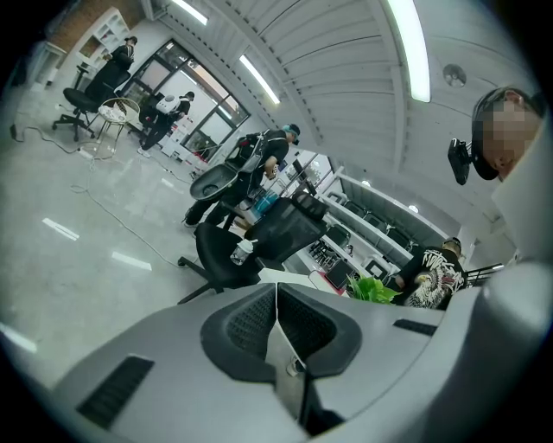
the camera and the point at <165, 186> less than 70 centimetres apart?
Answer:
no
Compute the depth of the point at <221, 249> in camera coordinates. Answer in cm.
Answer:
83.8
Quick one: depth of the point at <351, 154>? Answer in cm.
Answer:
259.4
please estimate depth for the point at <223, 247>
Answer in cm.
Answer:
86.9
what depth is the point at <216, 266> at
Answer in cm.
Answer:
66.4
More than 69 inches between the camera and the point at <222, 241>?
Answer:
no
